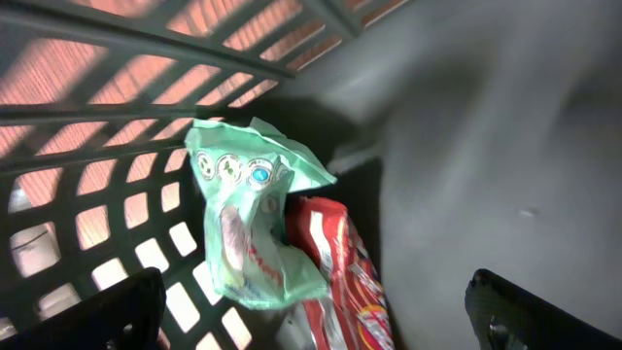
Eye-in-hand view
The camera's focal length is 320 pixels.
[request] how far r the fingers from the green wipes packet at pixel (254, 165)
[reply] 62 mm
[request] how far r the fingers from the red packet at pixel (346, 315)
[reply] 98 mm
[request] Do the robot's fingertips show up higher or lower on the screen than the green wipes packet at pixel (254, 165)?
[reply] lower
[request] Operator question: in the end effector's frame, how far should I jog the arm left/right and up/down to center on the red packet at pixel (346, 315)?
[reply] right by 20 mm / down by 78 mm
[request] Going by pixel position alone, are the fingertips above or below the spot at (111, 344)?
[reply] above
